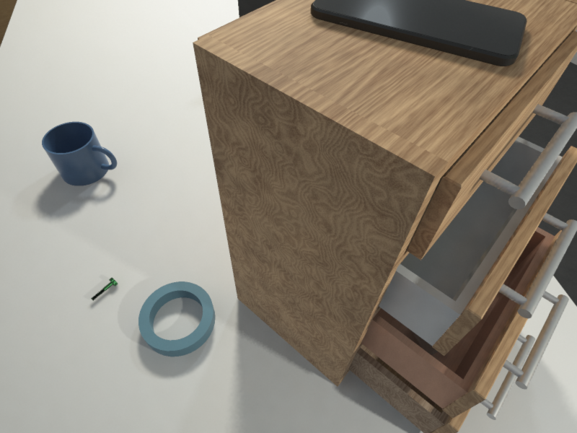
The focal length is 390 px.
How much farther into the scene does the bolt at (105, 288) lie than the phone at (434, 25)? In centimetres, please. 31
Estimate the camera's range to the mug at (81, 160). In centimetres, please. 70
Judge whether the point at (350, 235) lies more than 43 cm away from the camera. Return a boolean. False
Which object has the greater depth, the point at (507, 268) or the point at (105, 139)? point at (105, 139)
depth of the point at (443, 394)
In centimetres, please. 39
Say whether the point at (172, 262) is located less than 50 cm from the camera that shot this. Return a boolean. False
